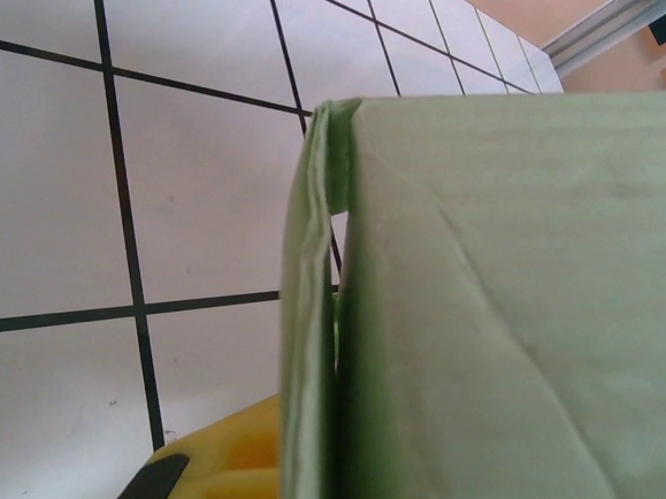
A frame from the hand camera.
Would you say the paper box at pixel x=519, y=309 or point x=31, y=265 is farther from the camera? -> point x=31, y=265
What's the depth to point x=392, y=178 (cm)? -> 8 cm
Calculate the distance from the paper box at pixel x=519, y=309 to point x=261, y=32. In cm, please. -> 23 cm
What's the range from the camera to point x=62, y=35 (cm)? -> 17 cm
